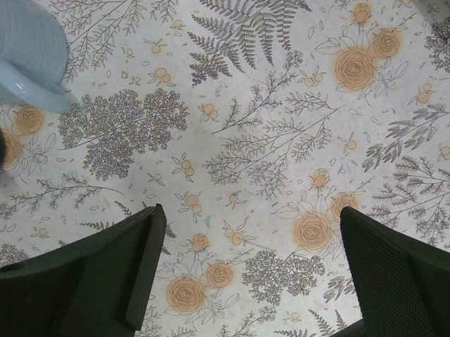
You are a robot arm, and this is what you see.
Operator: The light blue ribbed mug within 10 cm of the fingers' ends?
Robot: nope
